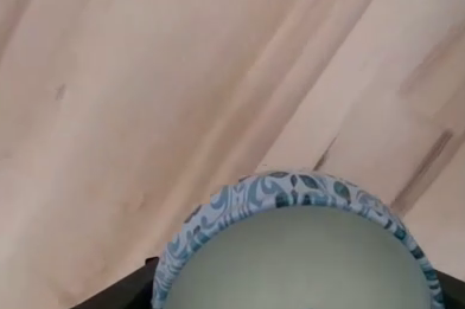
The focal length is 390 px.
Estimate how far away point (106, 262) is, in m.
0.175
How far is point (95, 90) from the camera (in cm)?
15.8
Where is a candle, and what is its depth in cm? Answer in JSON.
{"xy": [295, 308], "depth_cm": 8.6}
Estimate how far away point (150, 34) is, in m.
0.154
